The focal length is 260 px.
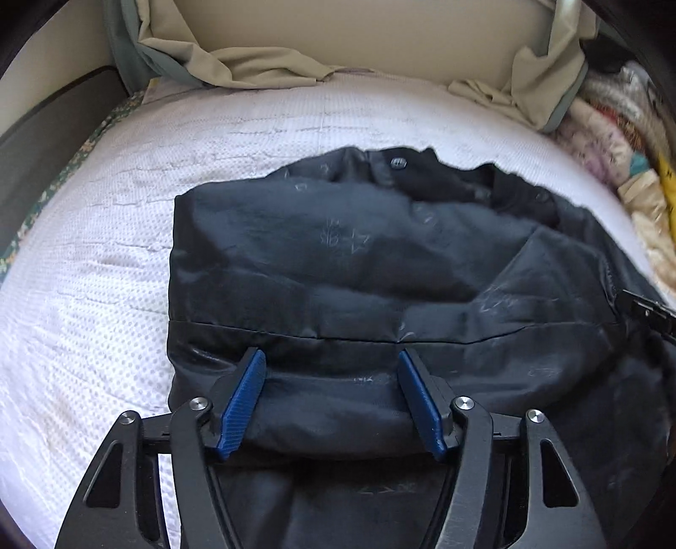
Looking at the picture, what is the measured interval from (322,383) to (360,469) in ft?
0.16

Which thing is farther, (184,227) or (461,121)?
(461,121)

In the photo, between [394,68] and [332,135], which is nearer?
[332,135]

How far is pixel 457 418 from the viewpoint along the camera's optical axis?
6.8 cm

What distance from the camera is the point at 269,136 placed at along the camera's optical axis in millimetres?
307

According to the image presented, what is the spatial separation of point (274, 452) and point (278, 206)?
0.12 meters

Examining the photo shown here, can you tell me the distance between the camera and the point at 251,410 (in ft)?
0.29

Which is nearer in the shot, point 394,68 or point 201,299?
point 201,299

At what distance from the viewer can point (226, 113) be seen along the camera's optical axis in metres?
0.37

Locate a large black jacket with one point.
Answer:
(347,262)

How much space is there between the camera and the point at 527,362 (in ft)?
0.36

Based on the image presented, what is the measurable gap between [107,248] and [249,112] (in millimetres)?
320

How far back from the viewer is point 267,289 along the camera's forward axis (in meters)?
0.12

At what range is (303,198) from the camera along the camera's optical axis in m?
0.14

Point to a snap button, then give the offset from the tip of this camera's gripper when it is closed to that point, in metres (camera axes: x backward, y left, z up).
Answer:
(397, 163), offset (-0.083, -0.062, 0.148)

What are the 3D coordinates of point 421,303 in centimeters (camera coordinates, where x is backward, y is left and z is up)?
(-13.3, -4.9, -0.8)

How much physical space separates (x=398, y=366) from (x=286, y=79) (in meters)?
0.60

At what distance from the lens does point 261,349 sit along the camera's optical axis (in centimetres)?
11.3

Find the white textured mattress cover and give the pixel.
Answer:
(106, 237)

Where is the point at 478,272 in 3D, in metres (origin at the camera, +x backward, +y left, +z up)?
(-0.142, -0.091, 0.010)
